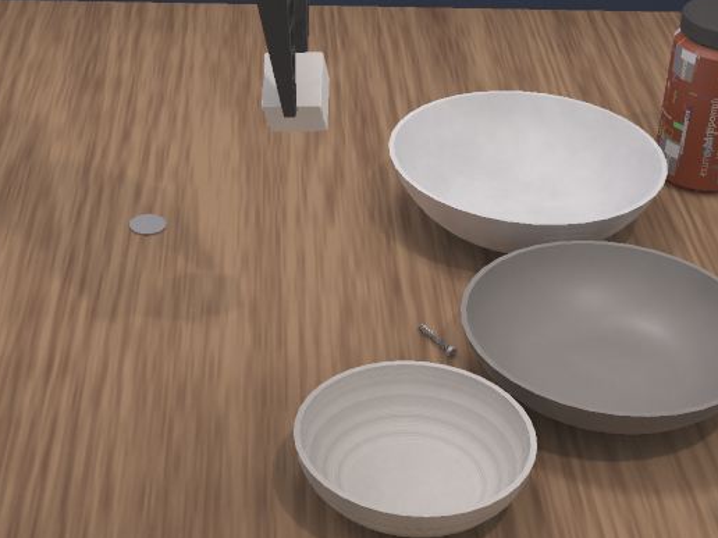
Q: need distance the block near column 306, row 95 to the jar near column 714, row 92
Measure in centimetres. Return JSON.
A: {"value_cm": 34.6}
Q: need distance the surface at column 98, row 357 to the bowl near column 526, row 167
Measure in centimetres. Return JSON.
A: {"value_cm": 33.1}
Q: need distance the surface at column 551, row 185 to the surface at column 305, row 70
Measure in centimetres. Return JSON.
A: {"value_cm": 31.2}
